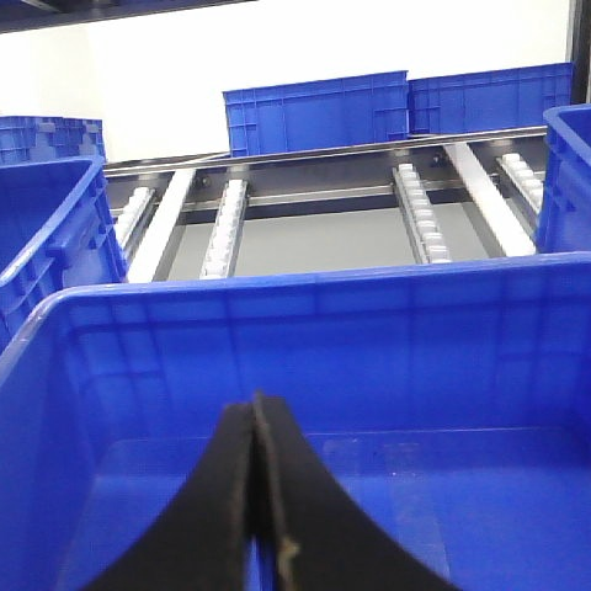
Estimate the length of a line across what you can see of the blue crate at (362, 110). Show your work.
Physical size ~ 43.1 cm
Opposite edges: (228, 125), (406, 104)
Size in pixels = sqrt((406 - 228)**2 + (125 - 104)**2) = 179 px
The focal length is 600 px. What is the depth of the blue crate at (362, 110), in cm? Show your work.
Depth = focal length * physical size / size in pixels = 600 * 43.1 / 179 = 144.5 cm
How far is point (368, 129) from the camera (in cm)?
148.7
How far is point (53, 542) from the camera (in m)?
0.444
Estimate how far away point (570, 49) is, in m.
1.754
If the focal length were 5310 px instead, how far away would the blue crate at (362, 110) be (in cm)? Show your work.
Depth = focal length * physical size / size in pixels = 5310 * 43.1 / 179 = 1278.6 cm
